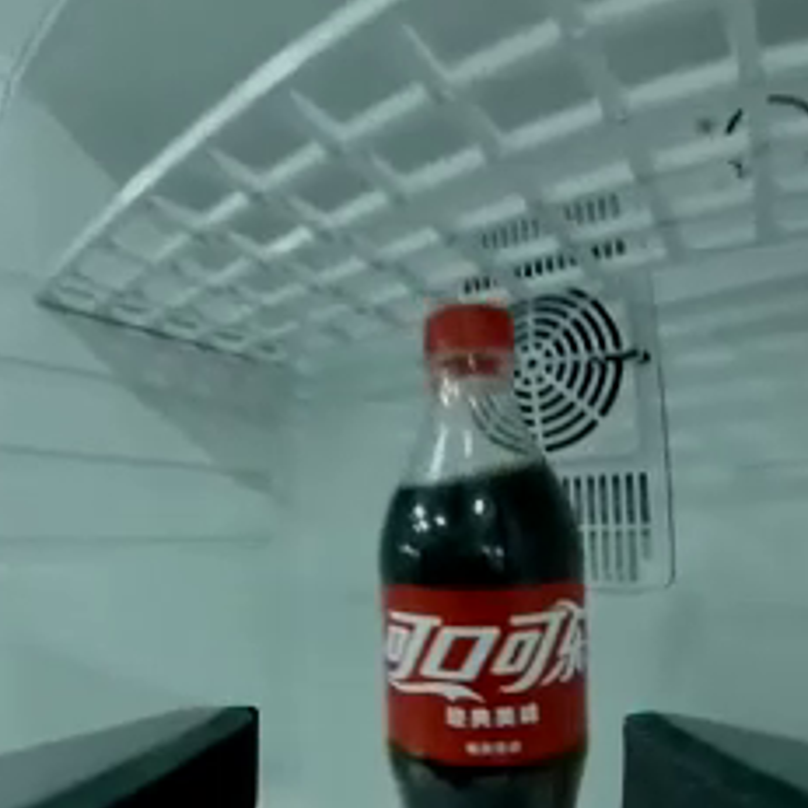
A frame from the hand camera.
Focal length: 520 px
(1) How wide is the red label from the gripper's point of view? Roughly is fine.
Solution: 55 mm
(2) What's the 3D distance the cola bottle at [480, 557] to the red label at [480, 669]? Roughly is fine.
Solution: 29 mm
